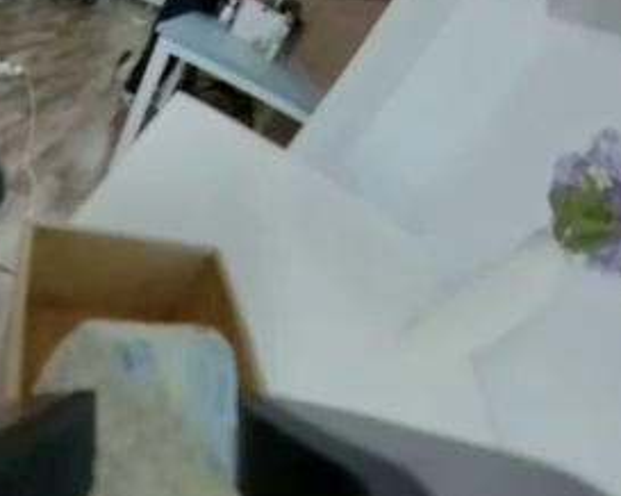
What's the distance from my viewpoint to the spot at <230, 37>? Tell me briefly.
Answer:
The depth is 153.3 cm.
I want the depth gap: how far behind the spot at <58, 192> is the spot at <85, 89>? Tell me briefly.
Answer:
The spot at <85, 89> is 61.5 cm farther back.
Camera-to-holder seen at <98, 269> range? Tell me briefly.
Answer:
Roughly 16.9 cm from the viewpoint.
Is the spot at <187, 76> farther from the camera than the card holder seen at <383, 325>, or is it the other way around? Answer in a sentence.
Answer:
I don't see the card holder anywhere in the frame.
